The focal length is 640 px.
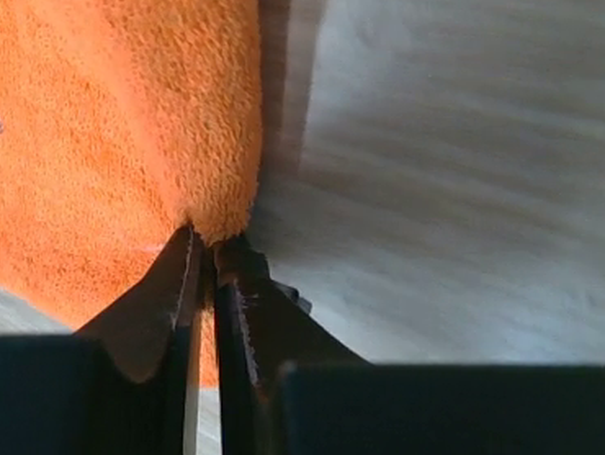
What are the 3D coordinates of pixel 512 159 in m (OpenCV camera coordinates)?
(0.033, -0.011, 0.106)

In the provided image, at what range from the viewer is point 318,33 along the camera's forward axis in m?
0.11

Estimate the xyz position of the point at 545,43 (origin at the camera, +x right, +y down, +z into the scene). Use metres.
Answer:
(0.035, -0.027, 0.094)

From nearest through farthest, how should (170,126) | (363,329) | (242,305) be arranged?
(242,305), (170,126), (363,329)

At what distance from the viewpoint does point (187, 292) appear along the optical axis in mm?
107

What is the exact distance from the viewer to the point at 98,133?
0.14 metres

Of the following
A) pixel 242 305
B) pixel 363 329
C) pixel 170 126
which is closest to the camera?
pixel 242 305

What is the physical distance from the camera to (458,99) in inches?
4.14

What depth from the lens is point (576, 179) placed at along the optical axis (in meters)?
0.10

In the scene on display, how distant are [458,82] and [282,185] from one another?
0.145 ft

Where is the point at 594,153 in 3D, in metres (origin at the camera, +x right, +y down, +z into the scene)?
(0.043, -0.011, 0.100)

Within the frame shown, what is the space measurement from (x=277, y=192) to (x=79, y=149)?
0.161 feet

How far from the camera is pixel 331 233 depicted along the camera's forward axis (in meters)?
0.13

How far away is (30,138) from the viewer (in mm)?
151

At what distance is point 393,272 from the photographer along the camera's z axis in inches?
5.18

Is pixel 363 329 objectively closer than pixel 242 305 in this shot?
No

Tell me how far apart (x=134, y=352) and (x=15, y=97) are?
0.10m

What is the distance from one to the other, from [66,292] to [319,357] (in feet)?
0.37

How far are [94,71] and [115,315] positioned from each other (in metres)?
0.06

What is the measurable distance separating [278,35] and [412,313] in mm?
61

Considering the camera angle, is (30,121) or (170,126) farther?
(30,121)

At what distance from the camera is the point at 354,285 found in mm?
139

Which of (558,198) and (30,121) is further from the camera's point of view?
(30,121)
